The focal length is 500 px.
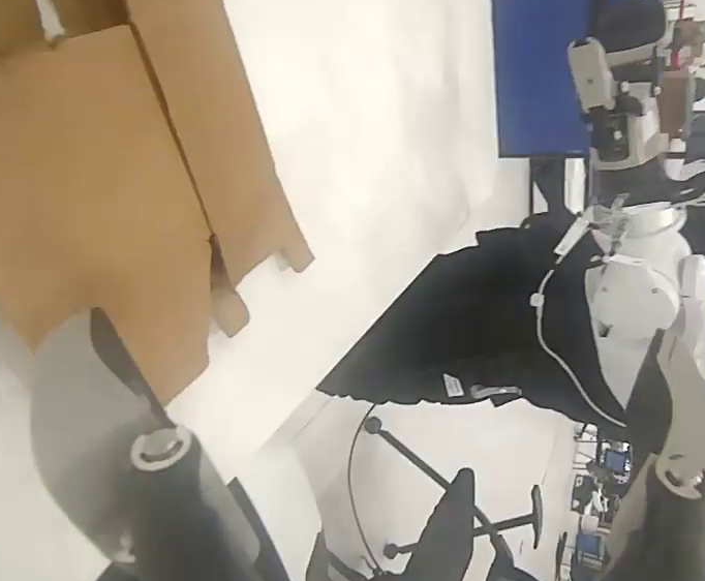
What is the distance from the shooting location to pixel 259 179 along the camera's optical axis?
10.06 inches

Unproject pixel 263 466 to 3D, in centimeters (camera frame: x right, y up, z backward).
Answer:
(-14.1, -27.9, -79.3)

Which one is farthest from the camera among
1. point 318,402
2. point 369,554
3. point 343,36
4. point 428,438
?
point 428,438

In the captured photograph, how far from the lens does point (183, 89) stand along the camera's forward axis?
0.203m

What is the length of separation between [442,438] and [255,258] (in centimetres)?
226.7

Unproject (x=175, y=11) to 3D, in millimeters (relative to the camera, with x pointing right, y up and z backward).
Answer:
(-67, 105, -201)

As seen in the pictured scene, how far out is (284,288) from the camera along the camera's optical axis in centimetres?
30.0

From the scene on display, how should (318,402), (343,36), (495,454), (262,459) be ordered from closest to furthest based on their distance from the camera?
(343,36)
(262,459)
(318,402)
(495,454)

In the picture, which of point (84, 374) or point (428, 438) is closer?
point (84, 374)

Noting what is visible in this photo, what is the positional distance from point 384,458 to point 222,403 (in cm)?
175.0

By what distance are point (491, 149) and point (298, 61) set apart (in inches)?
14.08

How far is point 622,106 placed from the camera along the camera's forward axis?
13.50 inches

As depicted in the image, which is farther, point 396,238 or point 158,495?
point 396,238

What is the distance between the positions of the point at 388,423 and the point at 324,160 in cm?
168.6

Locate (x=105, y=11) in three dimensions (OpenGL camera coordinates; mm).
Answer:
(-90, 102, -195)

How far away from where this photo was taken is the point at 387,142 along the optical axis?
38.6cm

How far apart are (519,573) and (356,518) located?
64.2cm

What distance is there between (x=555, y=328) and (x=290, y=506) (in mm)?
542

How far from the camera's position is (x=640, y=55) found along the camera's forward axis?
36.7 cm

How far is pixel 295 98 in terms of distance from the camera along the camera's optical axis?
294 millimetres

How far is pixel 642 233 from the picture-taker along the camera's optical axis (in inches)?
15.63

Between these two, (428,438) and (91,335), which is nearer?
(91,335)

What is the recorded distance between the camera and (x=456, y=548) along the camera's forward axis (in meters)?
1.420
